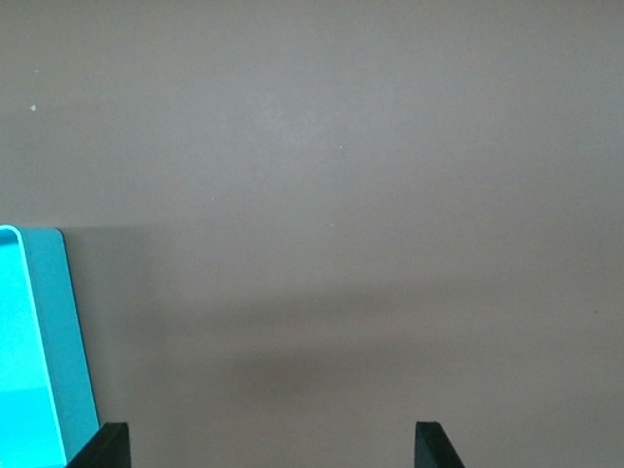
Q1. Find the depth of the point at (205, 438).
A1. Approximately 23.9 inches.

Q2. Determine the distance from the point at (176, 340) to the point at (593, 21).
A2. About 24.5 inches, straight-line.

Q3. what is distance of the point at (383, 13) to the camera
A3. It's about 22.1 inches away.

